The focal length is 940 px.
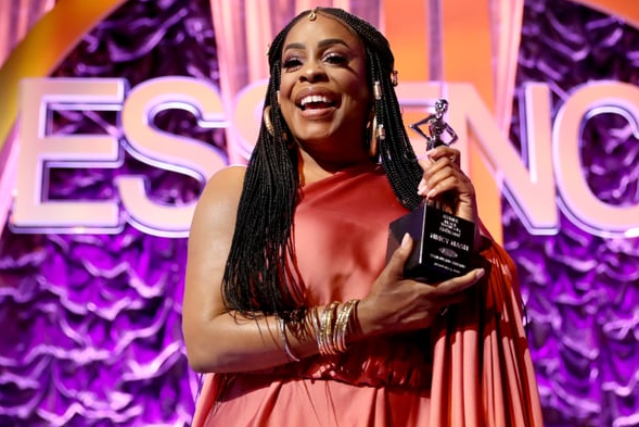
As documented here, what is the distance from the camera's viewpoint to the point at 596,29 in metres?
4.47

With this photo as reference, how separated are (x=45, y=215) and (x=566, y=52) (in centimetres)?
248

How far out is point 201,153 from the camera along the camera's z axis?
390 centimetres

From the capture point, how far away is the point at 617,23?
4477 millimetres

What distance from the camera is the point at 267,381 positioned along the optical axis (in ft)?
4.87

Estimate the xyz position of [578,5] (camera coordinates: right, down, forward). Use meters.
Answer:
(1.26, -1.01, 4.50)

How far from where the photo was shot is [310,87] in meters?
1.60

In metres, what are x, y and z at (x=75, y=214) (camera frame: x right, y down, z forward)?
(-0.99, 0.00, 3.85)

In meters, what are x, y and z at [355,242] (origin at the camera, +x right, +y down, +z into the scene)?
(0.06, 0.05, 1.52)

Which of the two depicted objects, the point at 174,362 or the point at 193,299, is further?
the point at 174,362

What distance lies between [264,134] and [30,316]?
8.66 ft

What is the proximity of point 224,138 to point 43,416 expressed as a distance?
1.40 meters

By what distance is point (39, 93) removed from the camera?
397cm

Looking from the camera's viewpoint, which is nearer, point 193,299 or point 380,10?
point 193,299

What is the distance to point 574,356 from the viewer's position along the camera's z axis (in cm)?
397

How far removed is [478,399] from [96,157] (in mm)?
2822

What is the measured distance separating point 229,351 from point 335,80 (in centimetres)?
50

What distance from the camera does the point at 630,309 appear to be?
13.3ft

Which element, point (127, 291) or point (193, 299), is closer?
point (193, 299)

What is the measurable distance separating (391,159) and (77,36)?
2.79 meters

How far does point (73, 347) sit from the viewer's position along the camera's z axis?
3.95m
